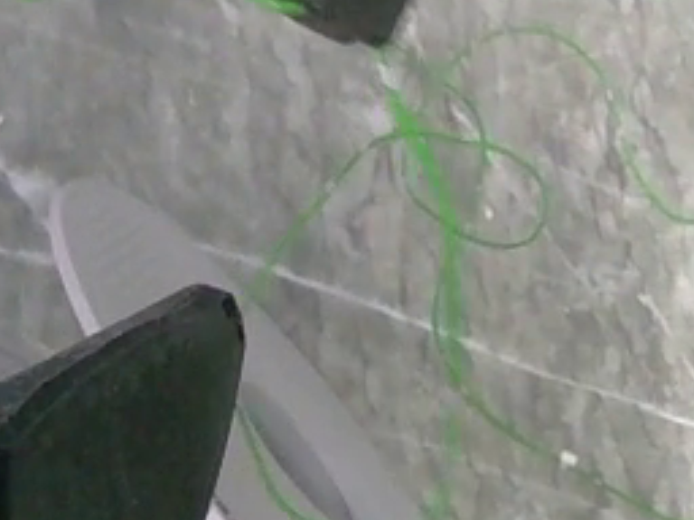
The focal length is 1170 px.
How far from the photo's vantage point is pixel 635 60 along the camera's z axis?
44.9 centimetres

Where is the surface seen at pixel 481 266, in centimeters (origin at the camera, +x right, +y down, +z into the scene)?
(5.2, 0.3, 45.1)

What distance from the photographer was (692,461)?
422 mm

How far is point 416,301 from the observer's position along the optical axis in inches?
17.91

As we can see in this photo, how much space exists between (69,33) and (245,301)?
0.446 ft

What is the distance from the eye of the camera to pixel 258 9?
1.604 feet

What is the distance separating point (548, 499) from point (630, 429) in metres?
0.039

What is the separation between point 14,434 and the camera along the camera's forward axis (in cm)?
10.5

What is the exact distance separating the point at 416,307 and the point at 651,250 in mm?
93

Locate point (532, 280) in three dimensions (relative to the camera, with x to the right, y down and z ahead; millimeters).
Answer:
(72, 8, 446)

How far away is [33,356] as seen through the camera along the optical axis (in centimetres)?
48.7

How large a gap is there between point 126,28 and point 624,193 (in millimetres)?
214

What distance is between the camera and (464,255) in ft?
1.488

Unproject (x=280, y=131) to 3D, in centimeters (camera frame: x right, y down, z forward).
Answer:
(-2.4, -5.1, 47.8)

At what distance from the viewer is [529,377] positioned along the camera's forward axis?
0.440 meters

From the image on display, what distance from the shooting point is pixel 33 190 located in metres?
0.498
